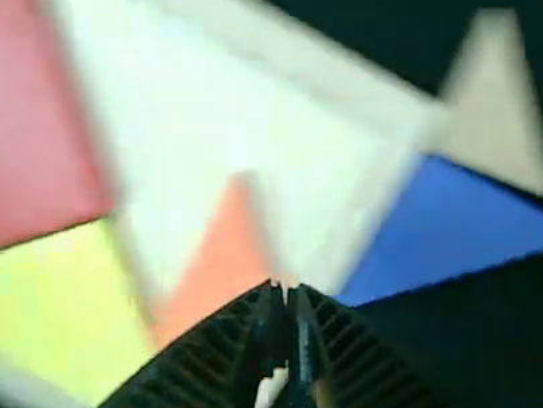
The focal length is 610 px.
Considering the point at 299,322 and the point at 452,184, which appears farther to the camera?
the point at 452,184

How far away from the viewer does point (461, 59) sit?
0.146 metres

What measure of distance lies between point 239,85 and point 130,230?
0.160 ft

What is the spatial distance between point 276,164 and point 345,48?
0.033 meters

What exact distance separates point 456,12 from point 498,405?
4.27 inches

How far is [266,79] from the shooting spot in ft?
0.502

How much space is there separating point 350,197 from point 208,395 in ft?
0.239

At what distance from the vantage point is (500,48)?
0.136 m

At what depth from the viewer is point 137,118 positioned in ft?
0.522

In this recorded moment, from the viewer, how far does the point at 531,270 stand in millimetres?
157

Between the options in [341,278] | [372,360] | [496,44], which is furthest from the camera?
[341,278]

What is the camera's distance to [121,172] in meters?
0.163

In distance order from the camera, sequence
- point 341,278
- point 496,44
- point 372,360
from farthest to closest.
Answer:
point 341,278
point 496,44
point 372,360

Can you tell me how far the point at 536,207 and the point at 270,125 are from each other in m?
0.070

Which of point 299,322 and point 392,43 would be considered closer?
point 299,322

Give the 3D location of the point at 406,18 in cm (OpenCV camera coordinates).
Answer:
(3.2, -4.4, 14.5)

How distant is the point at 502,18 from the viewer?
0.142 m

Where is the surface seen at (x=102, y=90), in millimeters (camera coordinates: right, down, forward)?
(-42, -28, 158)

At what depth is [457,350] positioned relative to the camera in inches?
6.51

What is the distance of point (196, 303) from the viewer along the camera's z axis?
170 mm

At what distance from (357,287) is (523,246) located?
0.043 metres

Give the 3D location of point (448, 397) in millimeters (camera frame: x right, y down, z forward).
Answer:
(28, 31, 94)
